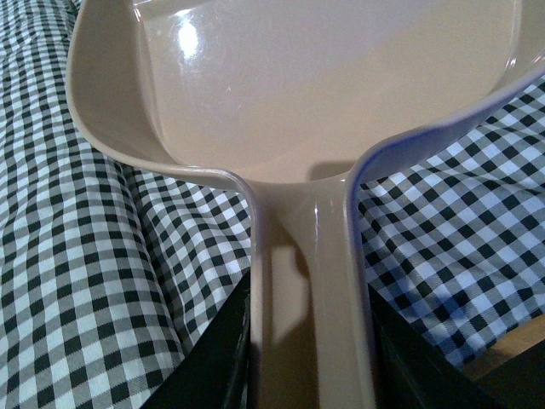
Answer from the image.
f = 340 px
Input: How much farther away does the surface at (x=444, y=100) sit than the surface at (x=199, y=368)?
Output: Depth difference is 3.6 inches.
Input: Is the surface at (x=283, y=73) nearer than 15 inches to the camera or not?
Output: Yes
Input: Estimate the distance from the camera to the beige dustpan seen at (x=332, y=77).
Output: It's about 7.0 inches away.
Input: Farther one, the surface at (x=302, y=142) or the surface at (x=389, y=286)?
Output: That's the surface at (x=389, y=286).
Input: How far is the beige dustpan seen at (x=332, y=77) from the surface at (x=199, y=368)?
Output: Roughly 6.2 inches in a straight line.
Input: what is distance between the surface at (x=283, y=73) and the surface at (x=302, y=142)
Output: roughly 1.7 inches
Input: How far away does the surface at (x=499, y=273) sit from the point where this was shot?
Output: 10.1 inches or so.
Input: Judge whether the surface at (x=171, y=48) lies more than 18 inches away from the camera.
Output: No
